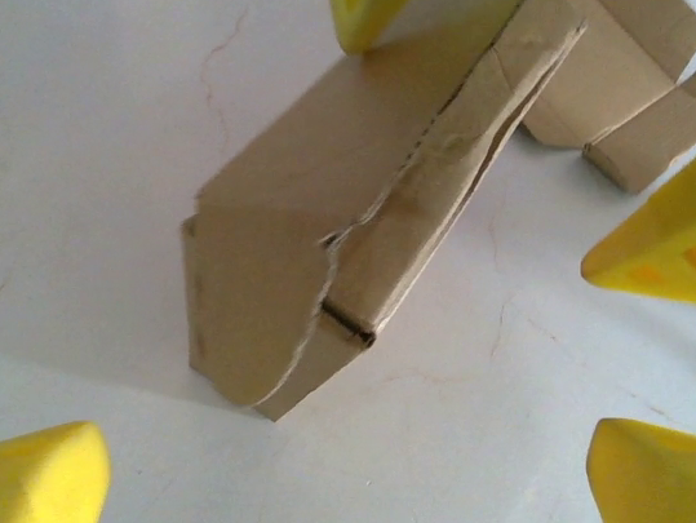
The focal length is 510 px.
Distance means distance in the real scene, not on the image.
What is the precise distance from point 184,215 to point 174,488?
0.451ft

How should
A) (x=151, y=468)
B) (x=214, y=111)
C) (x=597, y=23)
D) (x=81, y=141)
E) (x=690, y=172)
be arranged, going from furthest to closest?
(x=597, y=23), (x=214, y=111), (x=81, y=141), (x=151, y=468), (x=690, y=172)

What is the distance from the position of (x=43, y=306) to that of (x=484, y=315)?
23.4cm

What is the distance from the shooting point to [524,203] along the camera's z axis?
0.340 m

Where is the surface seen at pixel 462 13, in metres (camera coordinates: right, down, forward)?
(0.027, -0.058, 0.119)

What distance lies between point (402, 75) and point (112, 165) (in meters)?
0.216

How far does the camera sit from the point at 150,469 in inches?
8.81

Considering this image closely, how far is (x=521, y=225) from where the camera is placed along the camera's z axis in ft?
1.088

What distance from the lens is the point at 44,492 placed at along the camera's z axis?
0.247 ft

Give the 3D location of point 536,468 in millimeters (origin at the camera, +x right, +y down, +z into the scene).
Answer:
(100, 109, 269)

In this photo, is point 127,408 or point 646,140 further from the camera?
point 646,140

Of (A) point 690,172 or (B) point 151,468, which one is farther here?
(B) point 151,468

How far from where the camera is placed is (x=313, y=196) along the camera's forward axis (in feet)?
0.301

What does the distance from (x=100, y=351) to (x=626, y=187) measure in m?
0.352

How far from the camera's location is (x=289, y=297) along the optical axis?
103 mm

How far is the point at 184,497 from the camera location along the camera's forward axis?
0.223 m

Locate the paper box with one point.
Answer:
(351, 247)

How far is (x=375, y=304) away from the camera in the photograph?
0.113m
